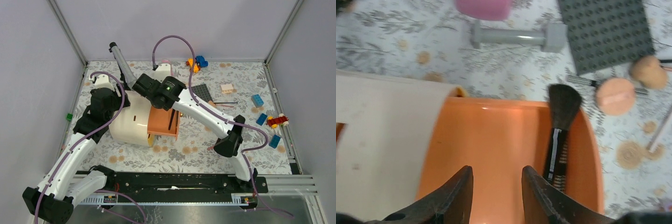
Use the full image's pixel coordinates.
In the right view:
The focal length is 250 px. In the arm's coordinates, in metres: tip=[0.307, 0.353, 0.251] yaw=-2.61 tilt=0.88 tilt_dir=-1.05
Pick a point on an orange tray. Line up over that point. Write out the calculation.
Orange tray: at (483, 138)
Going straight down, the gripper lands at: (496, 162)
Gap right in the picture ~ -0.011 m
Gap up in the picture ~ 0.020 m
Picture right, in the arm's axes = (cos(yaw), sin(yaw)) = (cos(-2.61), sin(-2.61)) = (-0.862, -0.507)
Picture up, in the arm's axes = (-sin(yaw), cos(yaw)) = (0.507, -0.862)
Move = gap right * picture right + gap up * picture up = -0.011 * (-0.862, -0.507) + 0.020 * (0.507, -0.862) = (0.020, -0.012) m
Goal = tip + move = (0.307, 0.353) + (0.020, -0.012) = (0.327, 0.341) m
Length of the move = sqrt(0.020**2 + (-0.012)**2) = 0.023 m
Lined up to begin with (within 0.02 m)? 0.023 >= 0.02, so no
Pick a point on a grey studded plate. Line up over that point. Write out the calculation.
Grey studded plate: at (604, 31)
Going straight down, the gripper lands at: (496, 162)
Gap right in the picture ~ 0.167 m
Gap up in the picture ~ 0.186 m
Picture right, in the arm's axes = (cos(yaw), sin(yaw)) = (cos(-2.61), sin(-2.61)) = (-0.862, -0.507)
Picture up, in the arm's axes = (-sin(yaw), cos(yaw)) = (0.507, -0.862)
Move = gap right * picture right + gap up * picture up = 0.167 * (-0.862, -0.507) + 0.186 * (0.507, -0.862) = (-0.050, -0.245) m
Goal = tip + move = (0.307, 0.353) + (-0.050, -0.245) = (0.257, 0.108) m
Length of the move = sqrt((-0.050)**2 + (-0.245)**2) = 0.250 m
Lined up to begin with (within 0.02 m)? 0.250 >= 0.02, so no
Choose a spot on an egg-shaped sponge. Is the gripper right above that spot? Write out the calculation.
Egg-shaped sponge: at (649, 71)
Going straight down, the gripper lands at: (496, 162)
Gap right in the picture ~ 0.223 m
Gap up in the picture ~ 0.119 m
Picture right, in the arm's axes = (cos(yaw), sin(yaw)) = (cos(-2.61), sin(-2.61)) = (-0.862, -0.507)
Picture up, in the arm's axes = (-sin(yaw), cos(yaw)) = (0.507, -0.862)
Move = gap right * picture right + gap up * picture up = 0.223 * (-0.862, -0.507) + 0.119 * (0.507, -0.862) = (-0.132, -0.216) m
Goal = tip + move = (0.307, 0.353) + (-0.132, -0.216) = (0.175, 0.137) m
Length of the move = sqrt((-0.132)**2 + (-0.216)**2) = 0.253 m
Lined up (within 0.02 m)? 0.253 >= 0.02, so no
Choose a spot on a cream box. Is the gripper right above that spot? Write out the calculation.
Cream box: at (367, 132)
Going straight down, the gripper lands at: (496, 162)
Gap right in the picture ~ -0.079 m
Gap up in the picture ~ 0.023 m
Picture right, in the arm's axes = (cos(yaw), sin(yaw)) = (cos(-2.61), sin(-2.61)) = (-0.862, -0.507)
Picture up, in the arm's axes = (-sin(yaw), cos(yaw)) = (0.507, -0.862)
Move = gap right * picture right + gap up * picture up = -0.079 * (-0.862, -0.507) + 0.023 * (0.507, -0.862) = (0.080, 0.020) m
Goal = tip + move = (0.307, 0.353) + (0.080, 0.020) = (0.387, 0.373) m
Length of the move = sqrt(0.080**2 + 0.020**2) = 0.082 m
Lined up (within 0.02 m)? 0.082 >= 0.02, so no
